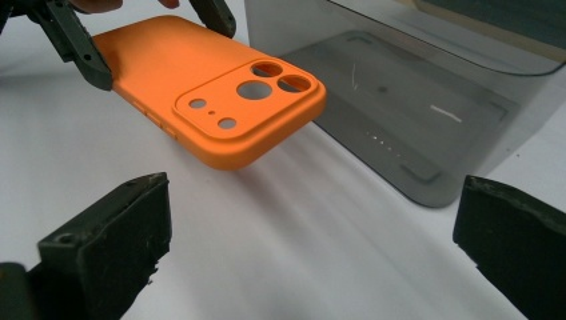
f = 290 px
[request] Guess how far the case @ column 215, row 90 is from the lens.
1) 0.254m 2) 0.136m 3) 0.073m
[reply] 2
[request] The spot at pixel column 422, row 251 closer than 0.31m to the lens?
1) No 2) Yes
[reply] 2
